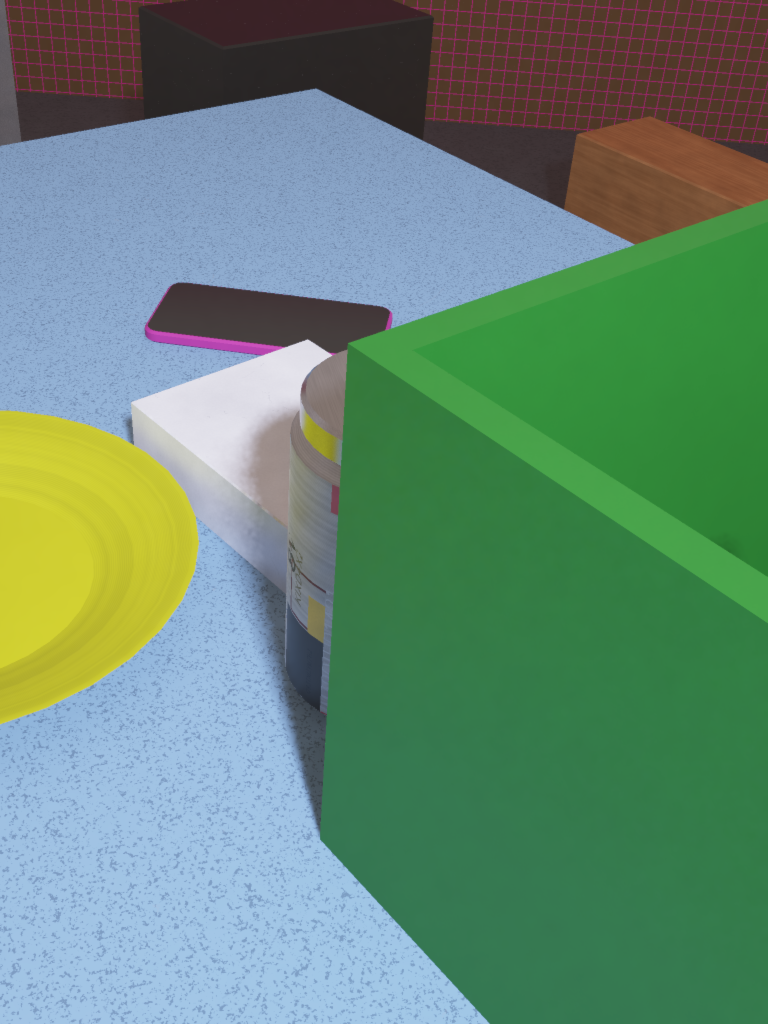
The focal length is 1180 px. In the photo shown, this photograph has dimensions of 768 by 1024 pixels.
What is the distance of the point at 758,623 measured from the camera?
0.811ft

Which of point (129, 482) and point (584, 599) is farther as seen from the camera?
point (129, 482)

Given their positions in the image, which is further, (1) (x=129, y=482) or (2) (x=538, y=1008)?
(1) (x=129, y=482)

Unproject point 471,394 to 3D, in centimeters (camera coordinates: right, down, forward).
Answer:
(2.3, -3.1, 31.0)

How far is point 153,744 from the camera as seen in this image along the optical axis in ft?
1.615

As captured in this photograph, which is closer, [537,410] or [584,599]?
[584,599]

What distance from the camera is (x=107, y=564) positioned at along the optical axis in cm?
57.2

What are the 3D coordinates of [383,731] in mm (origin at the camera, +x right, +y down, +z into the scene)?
(0, 73, 390)

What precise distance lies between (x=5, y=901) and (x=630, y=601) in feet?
0.907

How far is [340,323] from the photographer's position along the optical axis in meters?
0.779

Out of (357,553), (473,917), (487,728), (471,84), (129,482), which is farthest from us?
(471,84)

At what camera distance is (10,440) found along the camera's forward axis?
0.631 m

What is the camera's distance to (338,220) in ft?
3.056

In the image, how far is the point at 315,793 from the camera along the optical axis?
478 mm

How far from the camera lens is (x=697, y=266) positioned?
15.84 inches

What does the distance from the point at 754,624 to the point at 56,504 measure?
0.438m

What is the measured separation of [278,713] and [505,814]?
0.594 feet

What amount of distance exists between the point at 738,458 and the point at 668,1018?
0.254m

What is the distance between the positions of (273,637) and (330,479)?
0.456ft

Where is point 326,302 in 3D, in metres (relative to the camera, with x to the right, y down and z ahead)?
(-0.039, -0.143, 0.801)

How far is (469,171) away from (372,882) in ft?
2.443

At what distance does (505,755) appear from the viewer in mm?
338

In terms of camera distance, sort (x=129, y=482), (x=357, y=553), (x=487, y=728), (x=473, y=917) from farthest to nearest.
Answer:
(x=129, y=482) → (x=473, y=917) → (x=357, y=553) → (x=487, y=728)
